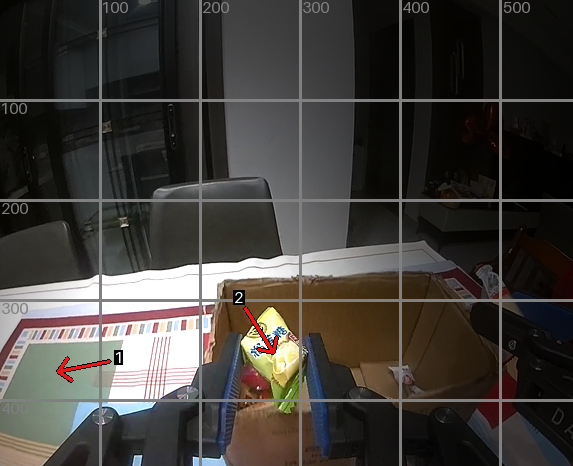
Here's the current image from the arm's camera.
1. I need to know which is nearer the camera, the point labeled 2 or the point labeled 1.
The point labeled 2.
